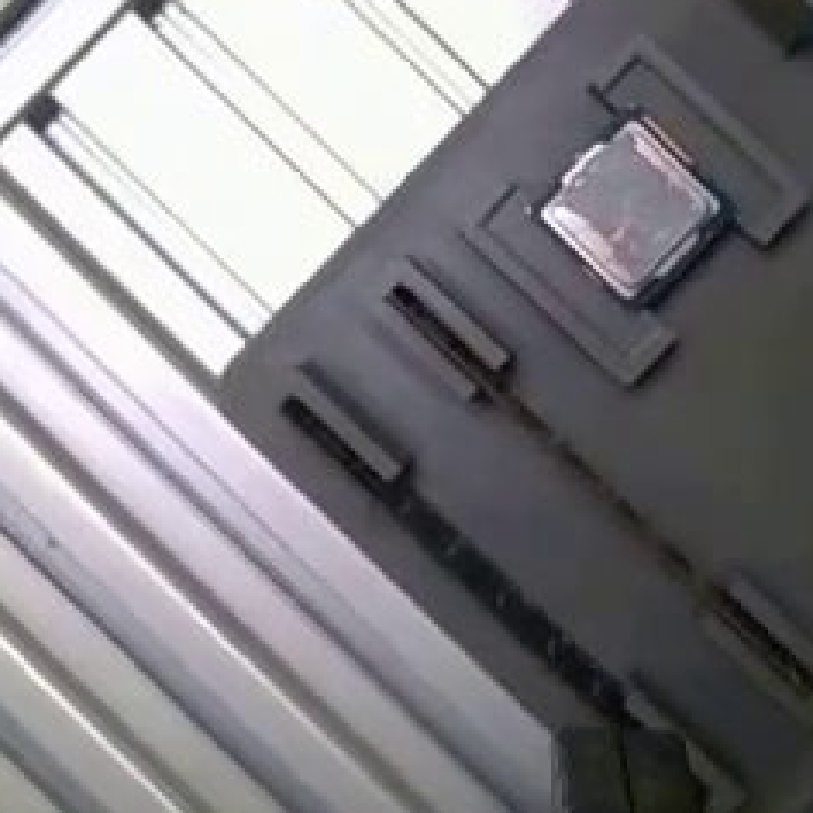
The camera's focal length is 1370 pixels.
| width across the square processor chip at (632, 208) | 3.5 centimeters |
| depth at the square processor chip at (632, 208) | 32.2 centimeters |
